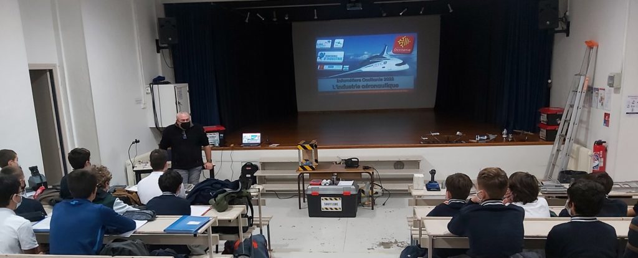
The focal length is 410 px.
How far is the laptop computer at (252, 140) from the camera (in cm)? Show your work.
Opposite edges: (241, 139), (261, 139)
Real span ≈ 30.1 cm
Apparent span = 261 − 241 = 20 px
Distance = focal length × real span / apparent span = 410 × 30.1 / 20 = 617.0 cm
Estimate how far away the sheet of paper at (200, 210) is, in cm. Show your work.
Opposite edges: (190, 207), (211, 207)
Real span ≈ 15.4 cm
Apparent span = 211 − 190 = 21 px
Distance = focal length × real span / apparent span = 410 × 15.4 / 21 = 300.7 cm
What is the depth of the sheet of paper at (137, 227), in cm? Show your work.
Opposite edges: (119, 235), (147, 221)
Real span ≈ 19.6 cm
Apparent span = √((147 − 119)² + (235 − 221)²) = 31 px
Distance = focal length × real span / apparent span = 410 × 19.6 / 31 = 259.2 cm
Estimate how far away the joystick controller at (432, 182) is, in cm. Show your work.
Opposite edges: (432, 169), (432, 191)
Real span ≈ 21.3 cm
Apparent span = 191 − 169 = 22 px
Distance = focal length × real span / apparent span = 410 × 21.3 / 22 = 397.0 cm
